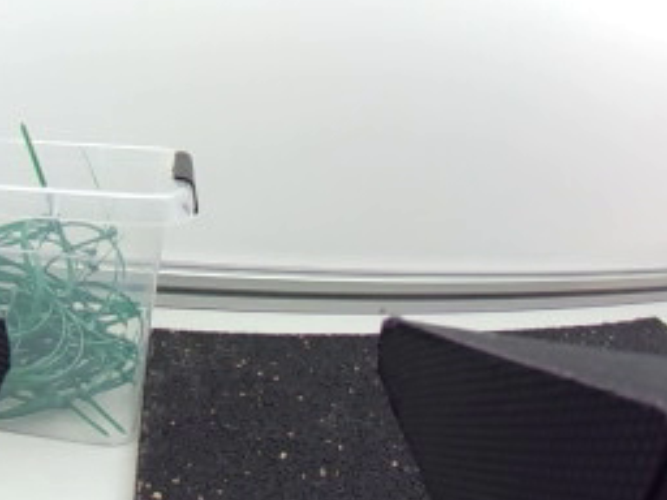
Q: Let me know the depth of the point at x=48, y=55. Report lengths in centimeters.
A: ~52 centimeters
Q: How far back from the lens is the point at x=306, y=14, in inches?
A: ~23 inches
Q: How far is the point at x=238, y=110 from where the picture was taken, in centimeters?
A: ~60 centimeters
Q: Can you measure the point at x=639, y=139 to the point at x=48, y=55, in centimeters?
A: ~76 centimeters
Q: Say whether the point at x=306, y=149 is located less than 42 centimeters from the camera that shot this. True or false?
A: false
